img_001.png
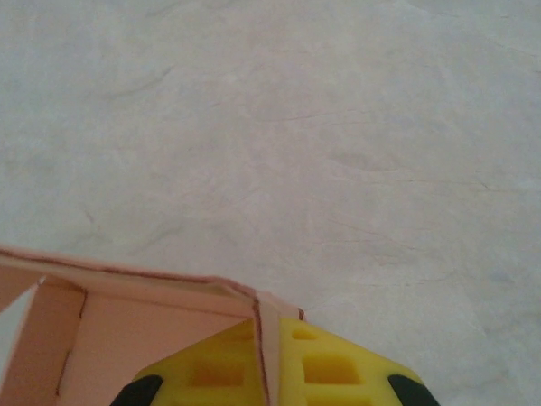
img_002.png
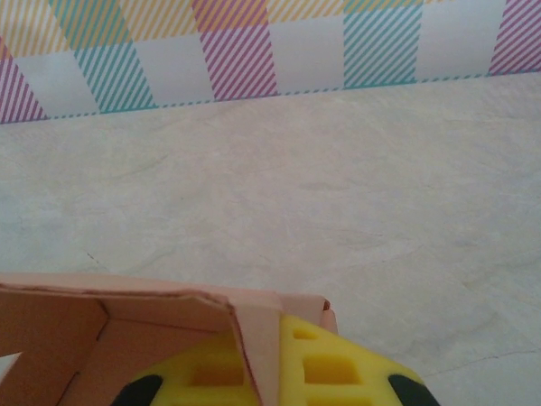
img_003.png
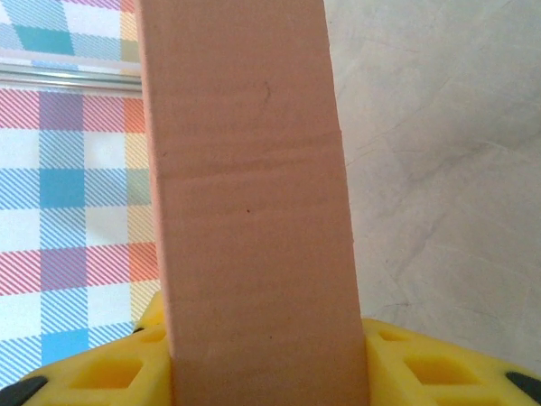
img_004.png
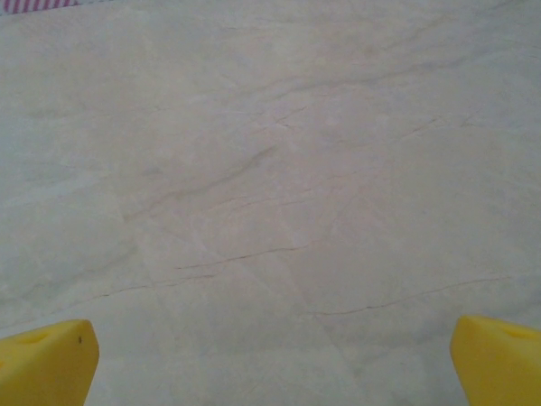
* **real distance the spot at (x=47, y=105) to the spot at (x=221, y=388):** 25cm.
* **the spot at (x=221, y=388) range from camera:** 14cm.
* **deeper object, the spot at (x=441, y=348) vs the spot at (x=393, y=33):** The spot at (x=393, y=33).
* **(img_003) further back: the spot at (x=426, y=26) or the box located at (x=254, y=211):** The spot at (x=426, y=26).
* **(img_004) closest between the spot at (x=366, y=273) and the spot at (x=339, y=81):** The spot at (x=366, y=273).
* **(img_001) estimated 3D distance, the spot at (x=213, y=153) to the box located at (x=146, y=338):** 13cm.
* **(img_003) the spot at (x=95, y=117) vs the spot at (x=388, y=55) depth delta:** 57cm.
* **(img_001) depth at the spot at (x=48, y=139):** 28cm.
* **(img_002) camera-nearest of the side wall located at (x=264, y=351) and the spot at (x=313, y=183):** The side wall located at (x=264, y=351).
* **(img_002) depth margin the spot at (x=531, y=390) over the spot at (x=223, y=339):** 9cm.
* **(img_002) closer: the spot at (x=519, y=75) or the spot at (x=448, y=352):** The spot at (x=448, y=352).
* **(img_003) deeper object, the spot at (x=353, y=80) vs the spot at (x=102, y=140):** The spot at (x=102, y=140).
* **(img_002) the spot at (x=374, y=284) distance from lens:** 23cm.
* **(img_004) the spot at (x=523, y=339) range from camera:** 8cm.
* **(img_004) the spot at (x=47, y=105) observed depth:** 27cm.
